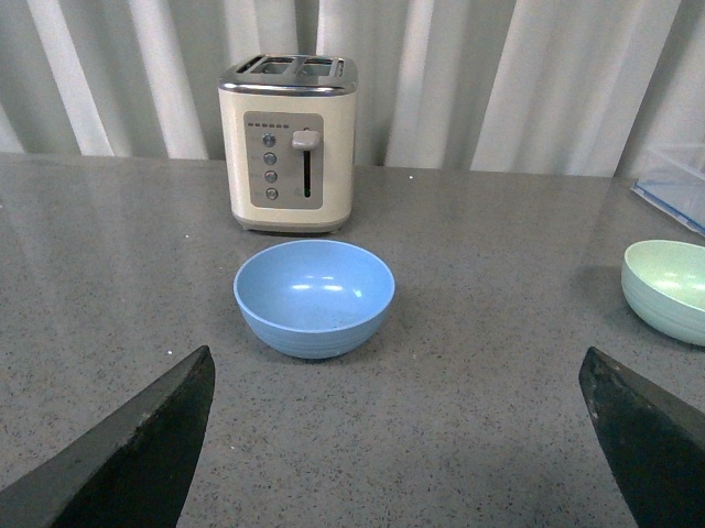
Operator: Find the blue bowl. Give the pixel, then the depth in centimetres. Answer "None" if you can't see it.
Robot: (313, 298), 43cm
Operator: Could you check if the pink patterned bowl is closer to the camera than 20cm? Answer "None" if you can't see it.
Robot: None
